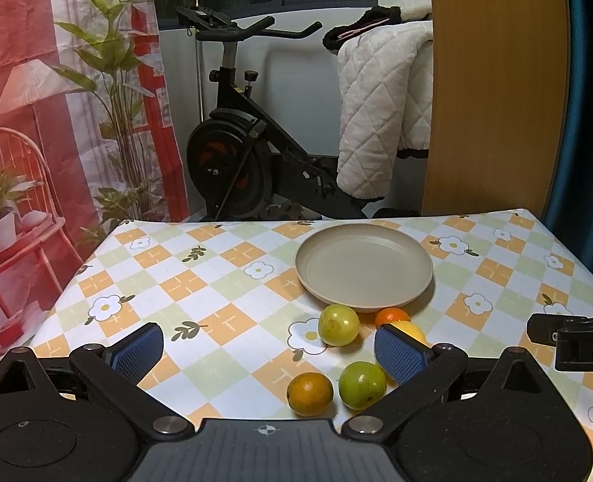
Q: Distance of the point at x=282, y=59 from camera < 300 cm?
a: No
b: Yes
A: b
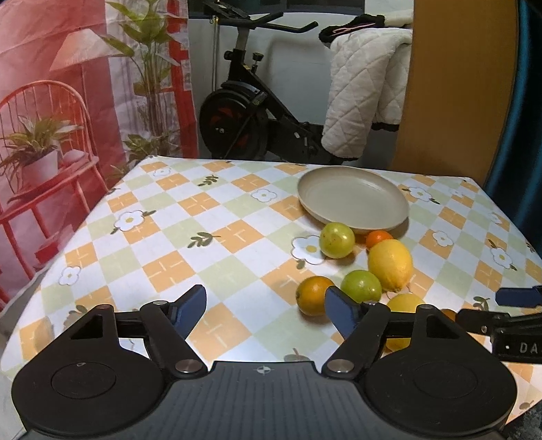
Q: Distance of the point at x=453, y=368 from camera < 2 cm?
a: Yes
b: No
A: b
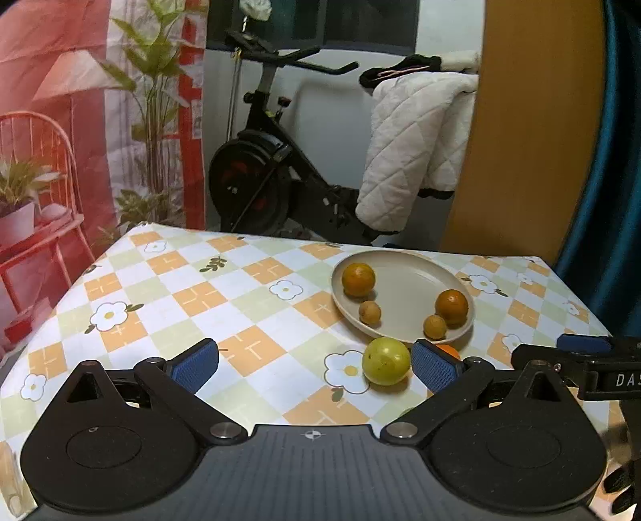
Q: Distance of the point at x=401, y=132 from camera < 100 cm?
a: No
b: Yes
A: b
